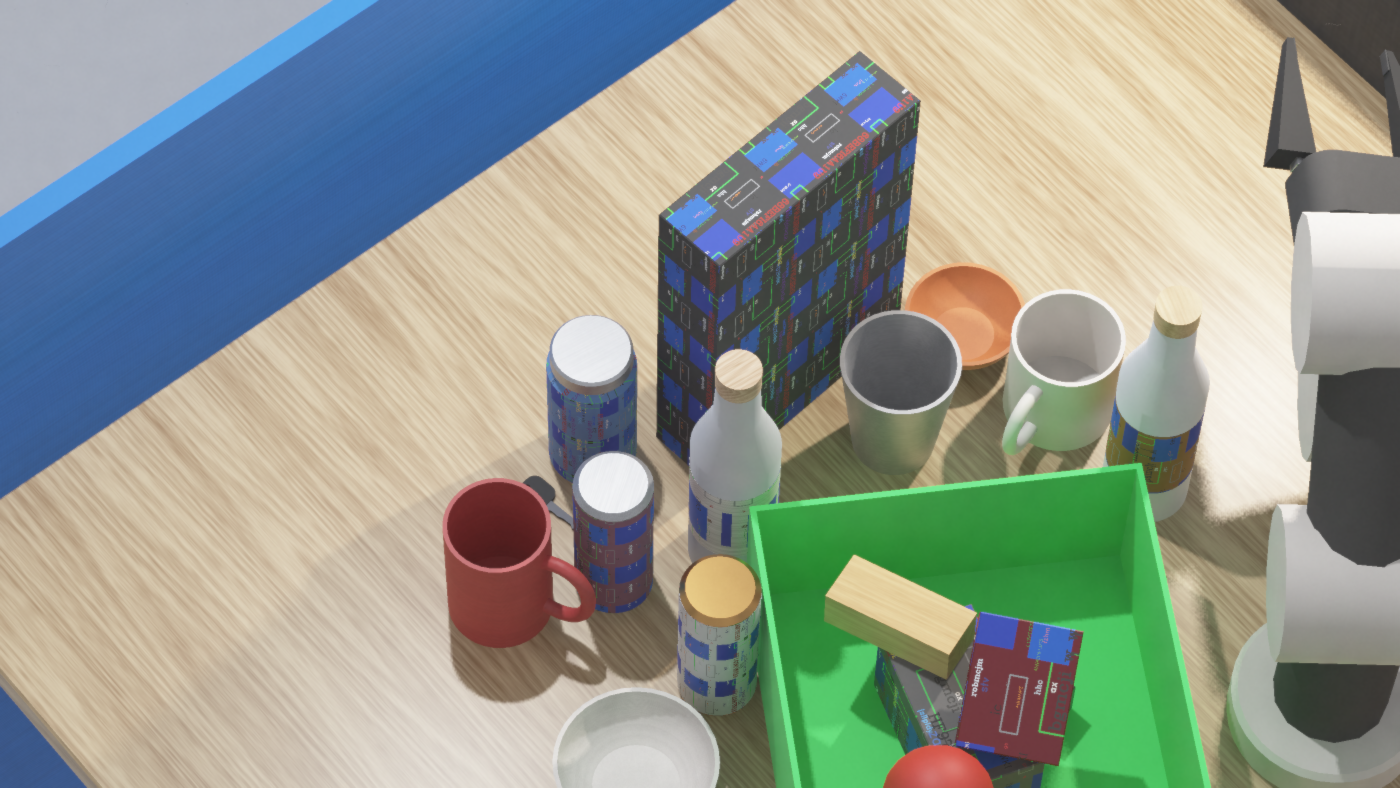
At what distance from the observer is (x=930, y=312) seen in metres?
3.163

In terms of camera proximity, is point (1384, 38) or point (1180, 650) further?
point (1384, 38)

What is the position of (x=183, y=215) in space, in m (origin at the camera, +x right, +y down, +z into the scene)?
(-0.355, -0.123, 3.116)

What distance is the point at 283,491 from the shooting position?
10.141 feet

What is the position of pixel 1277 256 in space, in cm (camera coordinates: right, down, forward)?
(40.8, -9.7, 320.0)

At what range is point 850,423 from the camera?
3078 mm

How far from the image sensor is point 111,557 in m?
3.063

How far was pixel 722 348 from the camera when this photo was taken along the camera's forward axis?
294.8 centimetres

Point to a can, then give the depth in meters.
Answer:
(718,634), 2.904 meters

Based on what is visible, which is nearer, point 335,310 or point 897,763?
point 897,763

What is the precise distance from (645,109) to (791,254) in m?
0.359

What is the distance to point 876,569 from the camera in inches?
116.22

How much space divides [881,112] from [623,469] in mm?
286

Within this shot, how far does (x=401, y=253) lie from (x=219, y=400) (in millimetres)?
172

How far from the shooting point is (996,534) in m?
3.022

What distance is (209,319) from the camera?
3241mm

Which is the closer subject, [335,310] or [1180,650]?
[1180,650]

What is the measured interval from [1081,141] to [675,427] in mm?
393
